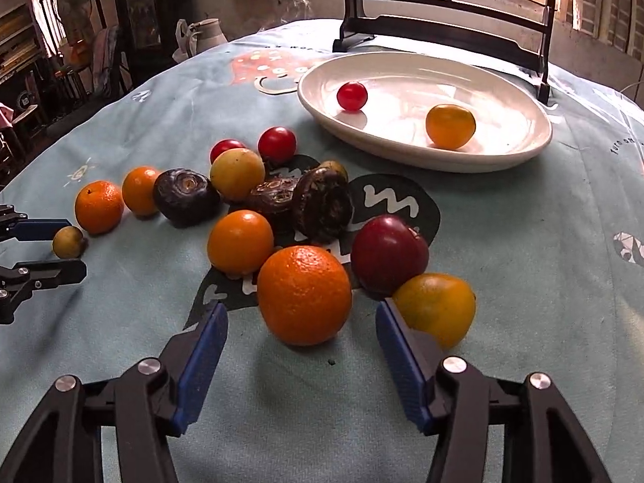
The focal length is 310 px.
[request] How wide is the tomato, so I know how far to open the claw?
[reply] My estimate is 29 mm.
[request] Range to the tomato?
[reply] About 277 mm from the camera.
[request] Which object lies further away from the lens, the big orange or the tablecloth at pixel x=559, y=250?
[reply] I think the tablecloth.
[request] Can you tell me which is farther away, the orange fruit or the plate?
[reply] It's the orange fruit.
